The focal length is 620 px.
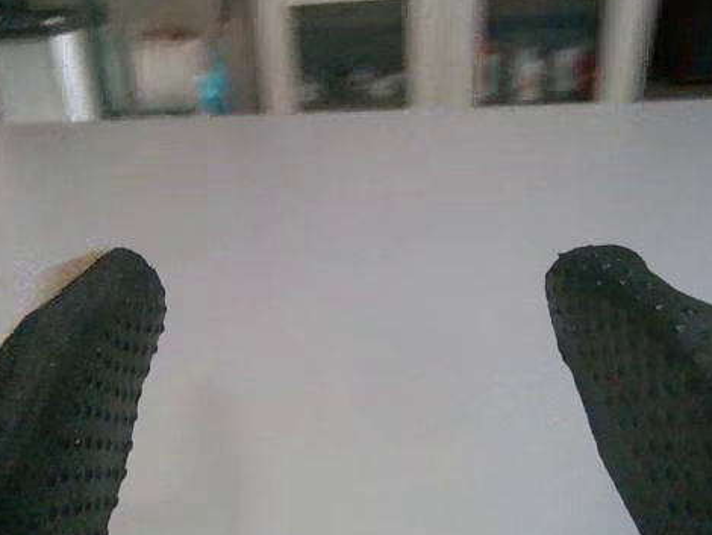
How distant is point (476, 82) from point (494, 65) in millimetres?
49

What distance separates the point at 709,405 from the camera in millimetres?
68

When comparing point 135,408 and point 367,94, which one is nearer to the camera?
point 135,408

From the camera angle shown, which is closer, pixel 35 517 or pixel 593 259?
pixel 35 517

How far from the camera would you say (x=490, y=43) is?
1.06m

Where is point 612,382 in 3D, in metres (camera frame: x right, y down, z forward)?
(0.035, 0.016, 0.087)

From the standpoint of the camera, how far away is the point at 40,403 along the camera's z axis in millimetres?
63

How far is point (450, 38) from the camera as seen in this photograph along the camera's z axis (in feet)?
3.38

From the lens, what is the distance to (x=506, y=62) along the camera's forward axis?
42.29 inches

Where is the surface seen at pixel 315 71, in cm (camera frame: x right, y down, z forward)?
(-7.2, -35.4, 108.9)

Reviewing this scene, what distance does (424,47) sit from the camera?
1038 millimetres

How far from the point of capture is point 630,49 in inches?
39.98

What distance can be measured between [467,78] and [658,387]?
3.447 feet

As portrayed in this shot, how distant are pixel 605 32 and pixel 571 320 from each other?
1.07 m

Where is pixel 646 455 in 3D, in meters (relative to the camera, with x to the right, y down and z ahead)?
(0.036, 0.023, 0.080)

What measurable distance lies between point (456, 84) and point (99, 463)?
42.02 inches

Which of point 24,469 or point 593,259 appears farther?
point 593,259

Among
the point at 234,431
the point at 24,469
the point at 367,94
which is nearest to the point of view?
the point at 24,469

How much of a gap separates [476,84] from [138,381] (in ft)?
3.48

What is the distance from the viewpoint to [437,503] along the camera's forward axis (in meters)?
0.19

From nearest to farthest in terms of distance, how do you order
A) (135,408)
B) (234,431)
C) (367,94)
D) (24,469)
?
(24,469), (135,408), (234,431), (367,94)

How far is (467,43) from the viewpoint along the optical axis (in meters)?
1.03
